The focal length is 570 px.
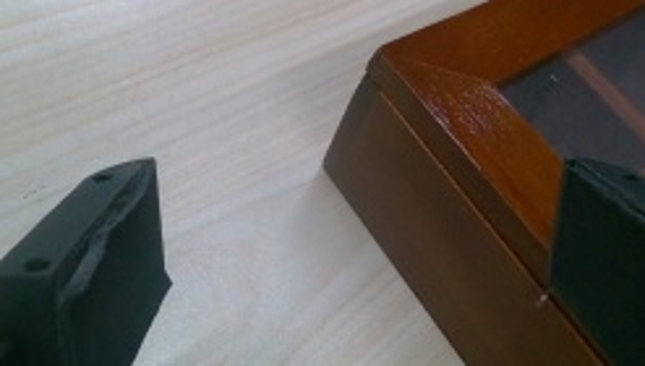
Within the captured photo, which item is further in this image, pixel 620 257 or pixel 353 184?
pixel 353 184

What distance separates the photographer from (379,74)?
0.153 meters

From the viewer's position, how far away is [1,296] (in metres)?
0.065

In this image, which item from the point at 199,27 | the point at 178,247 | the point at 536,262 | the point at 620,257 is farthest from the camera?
the point at 199,27

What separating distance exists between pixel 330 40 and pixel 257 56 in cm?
3.2

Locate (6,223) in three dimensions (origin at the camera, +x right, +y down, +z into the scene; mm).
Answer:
(-93, 12, 164)

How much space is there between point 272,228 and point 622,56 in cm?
12.8

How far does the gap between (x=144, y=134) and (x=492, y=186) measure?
0.113 metres

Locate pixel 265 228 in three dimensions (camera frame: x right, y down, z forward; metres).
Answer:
(-0.019, 0.015, 0.183)

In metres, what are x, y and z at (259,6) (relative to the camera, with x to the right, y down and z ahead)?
(-0.026, -0.072, 0.227)

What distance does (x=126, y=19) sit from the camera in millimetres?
208

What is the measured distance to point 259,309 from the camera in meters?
0.171

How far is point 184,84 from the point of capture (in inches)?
7.91

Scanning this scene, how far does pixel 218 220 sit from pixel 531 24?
114mm

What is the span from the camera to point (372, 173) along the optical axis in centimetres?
17.5

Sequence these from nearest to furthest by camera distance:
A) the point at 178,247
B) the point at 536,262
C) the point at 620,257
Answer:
the point at 620,257 → the point at 536,262 → the point at 178,247

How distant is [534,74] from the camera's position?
169 millimetres

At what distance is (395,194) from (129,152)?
8.7cm

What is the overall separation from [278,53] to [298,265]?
0.086 m

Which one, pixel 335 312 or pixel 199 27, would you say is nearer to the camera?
pixel 335 312

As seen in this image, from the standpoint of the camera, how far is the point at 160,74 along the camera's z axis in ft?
0.658

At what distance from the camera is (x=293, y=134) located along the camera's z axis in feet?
0.664
